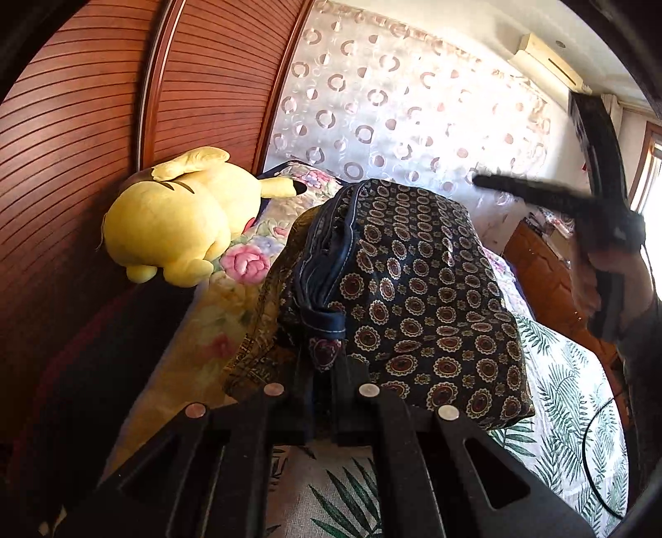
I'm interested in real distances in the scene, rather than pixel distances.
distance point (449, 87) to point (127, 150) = 76.3 inches.
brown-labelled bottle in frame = No.
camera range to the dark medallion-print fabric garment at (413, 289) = 5.9 inches.
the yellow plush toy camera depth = 14.2 inches.
